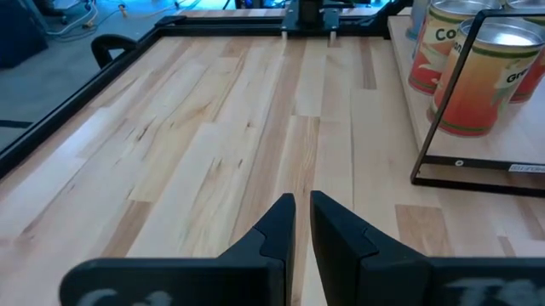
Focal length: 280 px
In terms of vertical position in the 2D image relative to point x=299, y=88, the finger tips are further down.
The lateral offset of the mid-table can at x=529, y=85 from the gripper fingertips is 27.9cm to the right.
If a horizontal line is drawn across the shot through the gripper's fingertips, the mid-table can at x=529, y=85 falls above it.
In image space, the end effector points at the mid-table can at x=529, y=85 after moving up.
